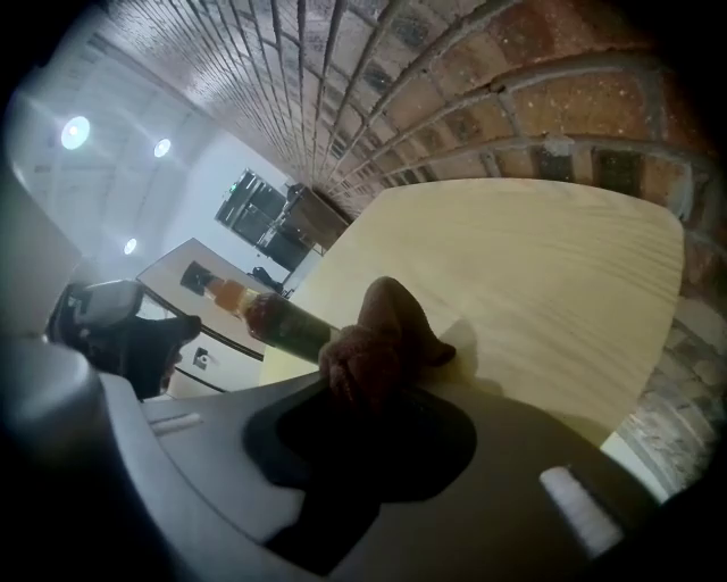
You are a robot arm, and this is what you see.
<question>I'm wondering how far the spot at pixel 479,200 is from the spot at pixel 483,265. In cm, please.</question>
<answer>10.4cm.</answer>
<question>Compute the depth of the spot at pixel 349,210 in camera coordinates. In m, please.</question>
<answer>1.545m.</answer>
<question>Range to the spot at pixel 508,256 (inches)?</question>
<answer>4.6in.</answer>
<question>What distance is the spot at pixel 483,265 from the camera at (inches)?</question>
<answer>5.2in.</answer>
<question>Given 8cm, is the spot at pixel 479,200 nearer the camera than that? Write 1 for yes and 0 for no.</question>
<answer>0</answer>
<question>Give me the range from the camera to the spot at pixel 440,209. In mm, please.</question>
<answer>227mm.</answer>
